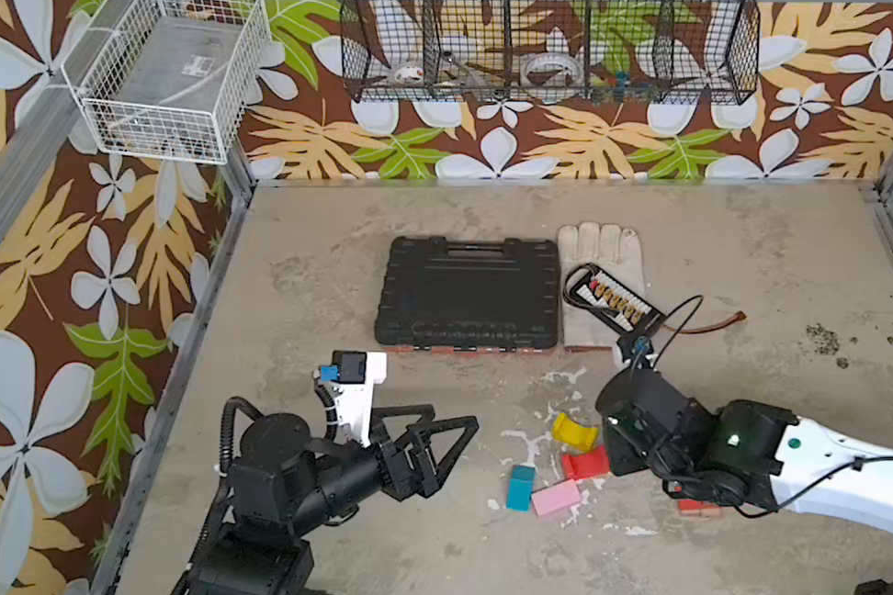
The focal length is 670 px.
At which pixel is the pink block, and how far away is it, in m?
(560, 496), 0.867 m
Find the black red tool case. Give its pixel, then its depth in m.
(434, 295), 1.012 m
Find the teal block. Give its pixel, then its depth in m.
(518, 497), 0.869 m
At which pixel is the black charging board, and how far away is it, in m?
(638, 319), 1.013 m
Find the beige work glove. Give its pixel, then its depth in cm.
(618, 249), 111.4 cm
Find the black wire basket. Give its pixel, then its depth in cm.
(431, 26), 98.0 cm
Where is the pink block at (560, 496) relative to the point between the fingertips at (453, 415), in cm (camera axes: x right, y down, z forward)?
12.1, 14.1, 15.0
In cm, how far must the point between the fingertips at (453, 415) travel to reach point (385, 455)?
10.8
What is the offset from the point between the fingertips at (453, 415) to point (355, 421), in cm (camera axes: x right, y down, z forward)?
-8.7, -1.0, -6.8
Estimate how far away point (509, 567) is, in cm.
82.7
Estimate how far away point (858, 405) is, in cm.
96.8
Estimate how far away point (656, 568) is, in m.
0.83
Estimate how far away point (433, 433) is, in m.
0.64
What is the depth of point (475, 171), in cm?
126.4
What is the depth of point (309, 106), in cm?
113.2
